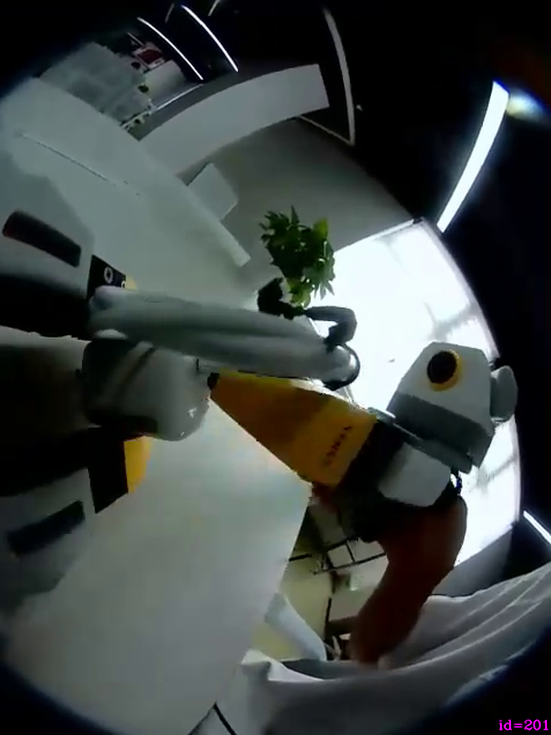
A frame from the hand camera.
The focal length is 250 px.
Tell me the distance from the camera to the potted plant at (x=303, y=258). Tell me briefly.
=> Maybe 0.730 m.
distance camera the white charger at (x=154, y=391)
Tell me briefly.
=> It's 0.078 m away.
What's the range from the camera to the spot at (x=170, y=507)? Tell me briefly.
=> Somewhere near 0.130 m.
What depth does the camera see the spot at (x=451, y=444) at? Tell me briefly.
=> It's 0.107 m away.
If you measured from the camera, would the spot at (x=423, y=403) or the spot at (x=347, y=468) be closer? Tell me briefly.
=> It's the spot at (x=347, y=468).
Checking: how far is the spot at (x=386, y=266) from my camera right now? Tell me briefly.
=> Around 2.082 m.
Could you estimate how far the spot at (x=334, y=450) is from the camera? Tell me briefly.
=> Estimated at 0.068 m.
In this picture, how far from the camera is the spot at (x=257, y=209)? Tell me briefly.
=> 2.261 m or so.
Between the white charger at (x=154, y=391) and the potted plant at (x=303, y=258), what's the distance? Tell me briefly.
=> 0.757 m
